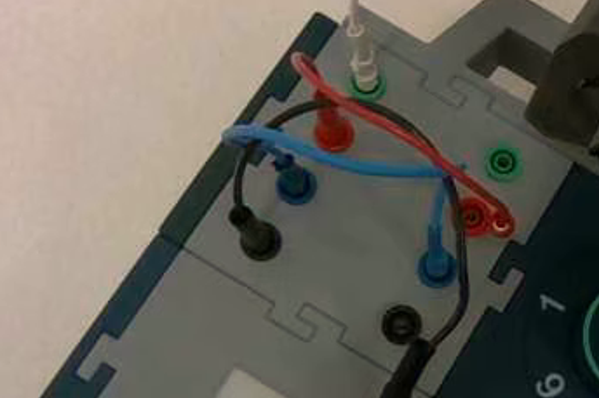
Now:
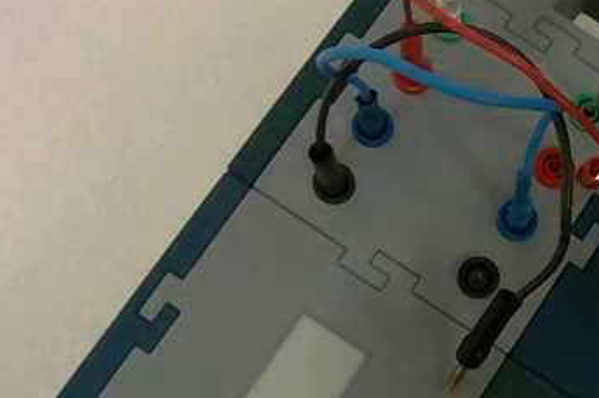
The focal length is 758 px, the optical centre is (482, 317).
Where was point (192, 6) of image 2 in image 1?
[132, 69]
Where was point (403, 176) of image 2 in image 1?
[326, 231]
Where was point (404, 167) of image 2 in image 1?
[327, 223]
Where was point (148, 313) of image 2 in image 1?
[85, 373]
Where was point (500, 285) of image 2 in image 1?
[420, 333]
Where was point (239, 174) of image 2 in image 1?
[169, 236]
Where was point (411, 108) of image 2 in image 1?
[333, 167]
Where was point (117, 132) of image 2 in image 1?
[61, 194]
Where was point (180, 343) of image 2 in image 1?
out of view
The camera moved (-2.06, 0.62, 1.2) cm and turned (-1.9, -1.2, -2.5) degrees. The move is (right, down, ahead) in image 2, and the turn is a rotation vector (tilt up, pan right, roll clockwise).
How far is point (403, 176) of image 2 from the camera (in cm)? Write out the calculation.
Same point in image 1: (326, 231)
Lens distortion: small
With the camera's turn undone = (326, 231) rotated by (1.9, 1.2, 2.5) degrees = (346, 199)
Disparity in x = 346 - 403 = -57 px
Pixels from centre = 346 - 482 = -136 px
Depth = (focal length * move right - pixels from centre * move ahead) / disparity = (758 * (-2.06) - (-136) * 1.2) / (-57) = (-1561.48 - (-163.2)) / (-57) = -1398.28 / (-57) = 24.5 cm
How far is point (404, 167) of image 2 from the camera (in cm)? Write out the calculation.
Same point in image 1: (327, 223)
Lens distortion: small
With the camera's turn undone = (327, 223) rotated by (1.9, 1.2, 2.5) degrees = (348, 191)
Disparity in x = 348 - 404 = -56 px
Pixels from centre = 348 - 482 = -134 px
Depth = (focal length * move right - pixels from centre * move ahead) / disparity = (758 * (-2.06) - (-134) * 1.2) / (-56) = (-1561.48 - (-160.8)) / (-56) = -1400.68 / (-56) = 25.0 cm
